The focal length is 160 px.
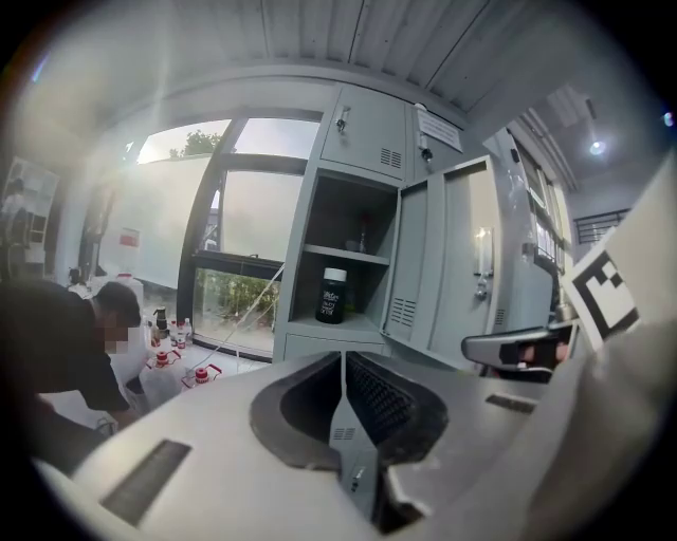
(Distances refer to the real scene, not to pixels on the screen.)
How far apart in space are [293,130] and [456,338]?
1.74 m

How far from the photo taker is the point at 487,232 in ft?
0.75

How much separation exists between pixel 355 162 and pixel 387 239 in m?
0.27

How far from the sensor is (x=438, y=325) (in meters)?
0.29

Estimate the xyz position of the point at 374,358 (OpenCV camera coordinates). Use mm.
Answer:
(21, 54, 90)

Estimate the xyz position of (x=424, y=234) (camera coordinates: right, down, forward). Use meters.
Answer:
(0.198, -0.089, 0.348)

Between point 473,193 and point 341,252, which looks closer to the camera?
point 473,193

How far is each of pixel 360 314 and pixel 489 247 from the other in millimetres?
510

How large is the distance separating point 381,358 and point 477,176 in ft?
1.30

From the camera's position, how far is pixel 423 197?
361 millimetres

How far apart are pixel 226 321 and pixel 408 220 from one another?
134.6 cm

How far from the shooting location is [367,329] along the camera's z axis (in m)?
0.43

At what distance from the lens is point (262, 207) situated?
3.621ft

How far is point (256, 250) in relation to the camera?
1.09 meters

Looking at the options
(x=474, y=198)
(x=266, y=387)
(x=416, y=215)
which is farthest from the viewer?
(x=416, y=215)

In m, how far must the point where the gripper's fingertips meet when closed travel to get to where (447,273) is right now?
0.28

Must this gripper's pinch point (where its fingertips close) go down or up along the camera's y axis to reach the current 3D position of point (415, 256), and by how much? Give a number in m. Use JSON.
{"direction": "up", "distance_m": 0.091}

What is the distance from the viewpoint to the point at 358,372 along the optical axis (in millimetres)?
89

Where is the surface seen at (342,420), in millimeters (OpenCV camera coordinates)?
(4, 459, 386)

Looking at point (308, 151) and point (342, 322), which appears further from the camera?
point (308, 151)

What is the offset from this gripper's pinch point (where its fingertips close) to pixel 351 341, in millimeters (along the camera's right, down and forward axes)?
(20, 130, 285)

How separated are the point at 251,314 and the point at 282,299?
92.6 cm

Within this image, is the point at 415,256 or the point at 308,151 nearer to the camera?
the point at 415,256

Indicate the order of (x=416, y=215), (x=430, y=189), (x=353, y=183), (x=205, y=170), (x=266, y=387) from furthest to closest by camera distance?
(x=205, y=170), (x=353, y=183), (x=416, y=215), (x=430, y=189), (x=266, y=387)

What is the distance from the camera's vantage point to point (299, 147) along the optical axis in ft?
3.62

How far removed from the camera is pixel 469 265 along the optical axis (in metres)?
0.26

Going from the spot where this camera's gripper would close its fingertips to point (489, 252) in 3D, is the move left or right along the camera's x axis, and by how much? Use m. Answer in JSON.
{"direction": "right", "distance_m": 0.255}
